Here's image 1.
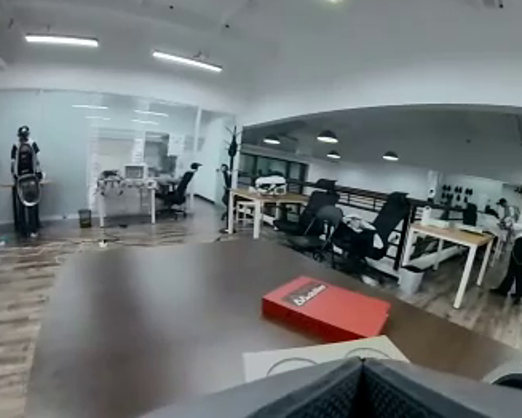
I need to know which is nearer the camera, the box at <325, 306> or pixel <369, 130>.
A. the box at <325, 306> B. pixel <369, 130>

A. the box at <325, 306>

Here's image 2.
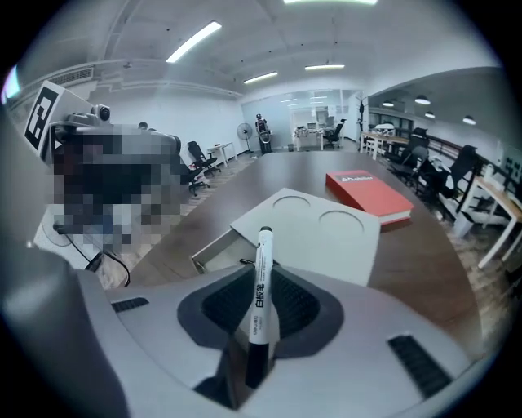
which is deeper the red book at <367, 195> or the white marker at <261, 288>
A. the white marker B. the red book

B. the red book

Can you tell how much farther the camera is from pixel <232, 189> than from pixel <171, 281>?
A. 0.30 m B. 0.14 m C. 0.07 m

A. 0.30 m

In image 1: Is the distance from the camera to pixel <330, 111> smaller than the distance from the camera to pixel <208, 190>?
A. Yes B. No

A. Yes

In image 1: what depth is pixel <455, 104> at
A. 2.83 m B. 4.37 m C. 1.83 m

C. 1.83 m

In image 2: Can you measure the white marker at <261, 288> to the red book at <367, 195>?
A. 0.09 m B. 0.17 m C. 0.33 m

C. 0.33 m

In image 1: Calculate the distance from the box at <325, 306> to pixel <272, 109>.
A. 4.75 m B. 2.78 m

A. 4.75 m

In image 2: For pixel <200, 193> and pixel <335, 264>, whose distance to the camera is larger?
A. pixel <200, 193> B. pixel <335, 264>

A. pixel <200, 193>

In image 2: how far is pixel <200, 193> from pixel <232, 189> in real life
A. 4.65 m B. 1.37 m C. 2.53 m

C. 2.53 m

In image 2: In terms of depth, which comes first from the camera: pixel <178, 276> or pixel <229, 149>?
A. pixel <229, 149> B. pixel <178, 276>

B. pixel <178, 276>

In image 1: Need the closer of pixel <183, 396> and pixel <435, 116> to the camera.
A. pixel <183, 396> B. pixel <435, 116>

A. pixel <183, 396>

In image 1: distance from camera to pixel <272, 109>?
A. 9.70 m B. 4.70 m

B. 4.70 m

